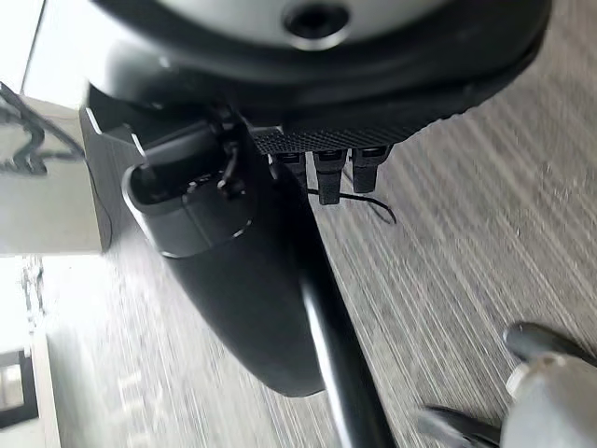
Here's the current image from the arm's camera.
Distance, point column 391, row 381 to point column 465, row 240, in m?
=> 0.350 m
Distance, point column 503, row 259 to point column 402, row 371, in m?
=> 0.313 m
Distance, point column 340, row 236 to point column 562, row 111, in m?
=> 0.486 m
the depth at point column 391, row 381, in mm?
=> 630 mm
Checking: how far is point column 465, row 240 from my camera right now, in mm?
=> 562 mm
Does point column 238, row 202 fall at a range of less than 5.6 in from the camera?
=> yes
